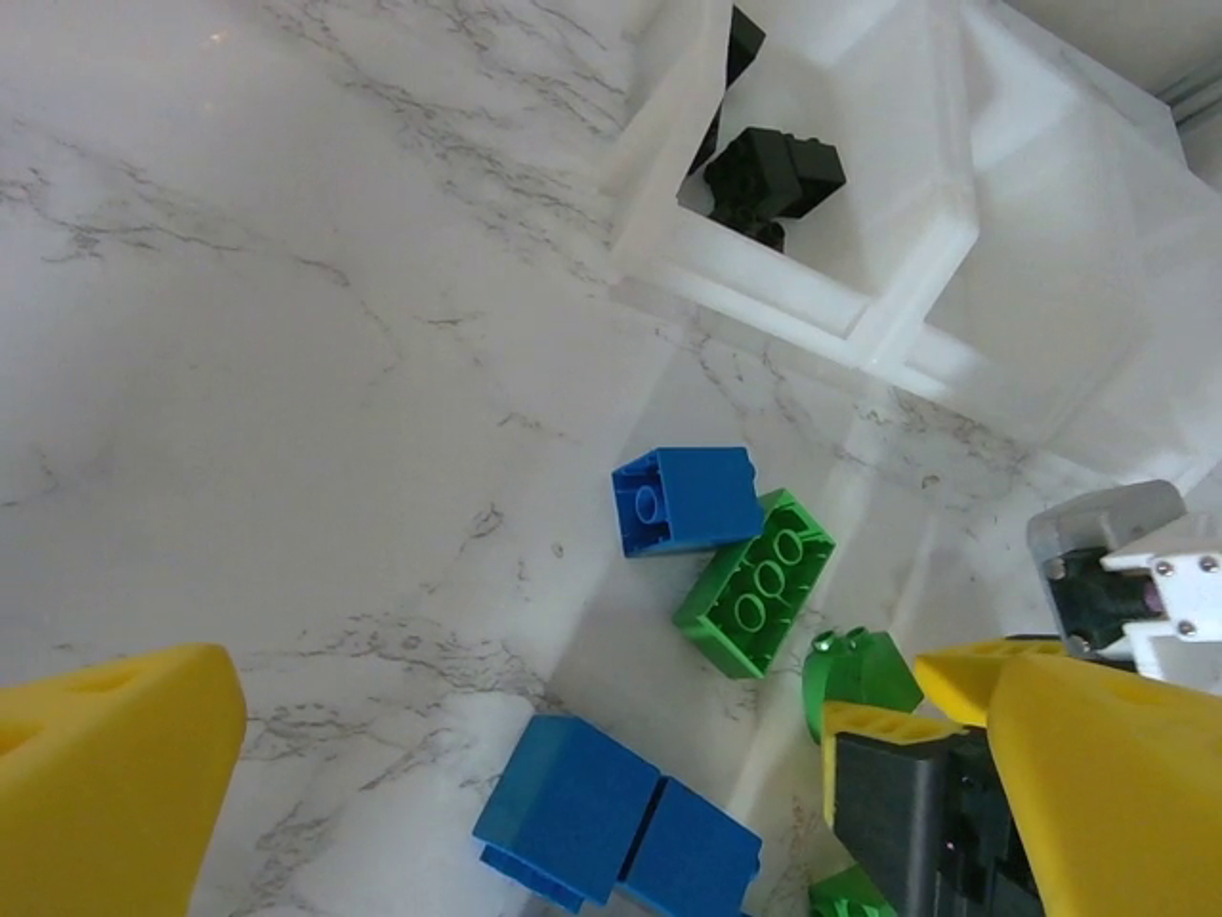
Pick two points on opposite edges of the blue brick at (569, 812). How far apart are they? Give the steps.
Actual span ≈ 4.2 cm
Opposite edges: (500, 776), (631, 844)
Apparent span = √((631 - 500)² + (844 - 776)²) = 148 px
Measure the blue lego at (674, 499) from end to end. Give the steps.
Actual span ≈ 4.8 cm
Opposite edges: (617, 509), (752, 487)
Apparent span = √((752 - 617)² + (509 - 487)²) = 137 px
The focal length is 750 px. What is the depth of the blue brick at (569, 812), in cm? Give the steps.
Distance = focal length × actual span / apparent span = 750 × 4.2 / 148 = 21.3 cm
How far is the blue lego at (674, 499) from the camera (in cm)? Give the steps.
Distance = focal length × actual span / apparent span = 750 × 4.8 / 137 = 26.3 cm
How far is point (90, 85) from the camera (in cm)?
22.1
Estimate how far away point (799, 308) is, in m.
0.293
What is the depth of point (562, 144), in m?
0.305
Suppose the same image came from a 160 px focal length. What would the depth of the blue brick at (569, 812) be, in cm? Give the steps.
Distance = focal length × actual span / apparent span = 160 × 4.2 / 148 = 4.5 cm
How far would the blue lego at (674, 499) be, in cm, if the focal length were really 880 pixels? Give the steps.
Distance = focal length × actual span / apparent span = 880 × 4.8 / 137 = 30.8 cm
